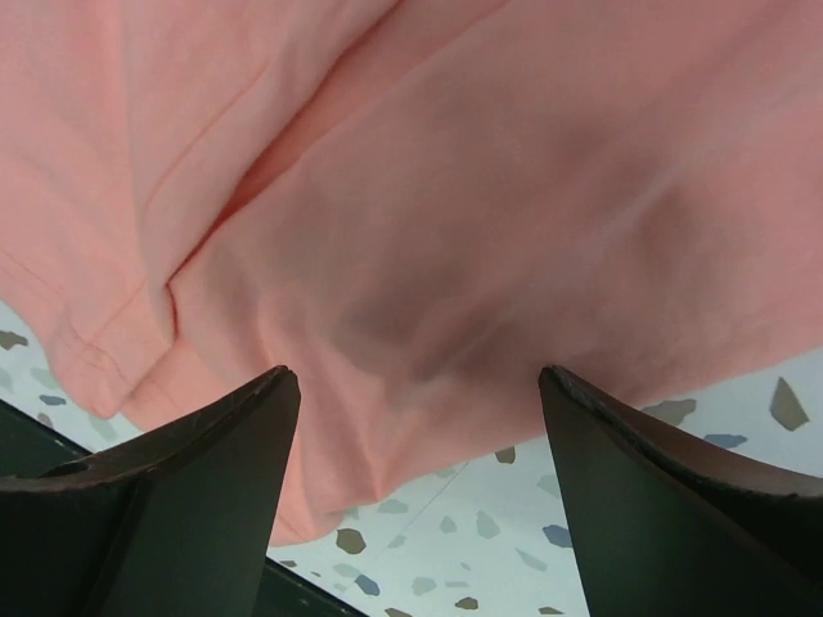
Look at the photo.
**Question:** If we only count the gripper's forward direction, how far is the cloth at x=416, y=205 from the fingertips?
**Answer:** 0.028 meters

